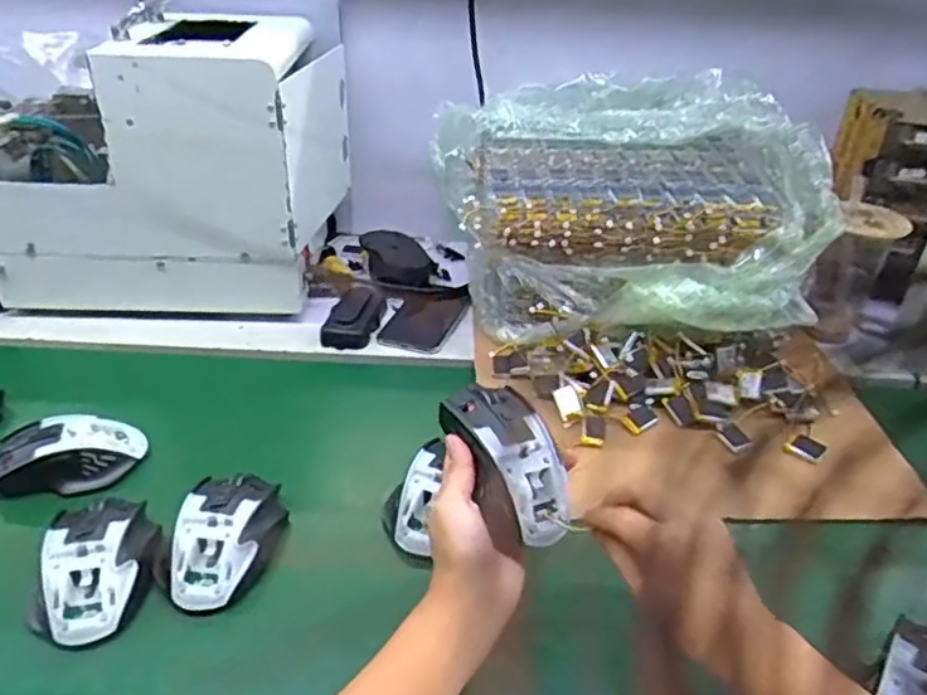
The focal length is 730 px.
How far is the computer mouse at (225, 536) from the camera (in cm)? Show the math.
Opposite edges: (209, 476), (209, 614)
Physical size: about 9.8 cm
Size in pixels = 614 - 476 = 138 px
Distance = focal length * physical size / size in pixels = 730 * 9.8 / 138 = 51.8 cm
